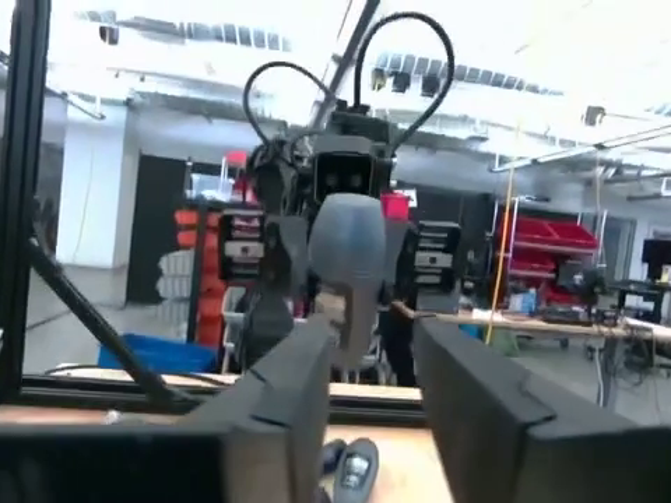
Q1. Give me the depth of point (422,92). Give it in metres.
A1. ~4.7 m

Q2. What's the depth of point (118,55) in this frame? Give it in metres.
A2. ~4.4 m

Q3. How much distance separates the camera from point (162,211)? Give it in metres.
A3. ~3.9 m

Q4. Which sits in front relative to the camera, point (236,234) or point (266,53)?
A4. point (236,234)

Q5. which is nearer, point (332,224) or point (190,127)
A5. point (332,224)

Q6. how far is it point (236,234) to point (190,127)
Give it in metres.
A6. ~4.9 m

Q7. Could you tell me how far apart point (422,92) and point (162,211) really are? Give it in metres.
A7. ~2.9 m

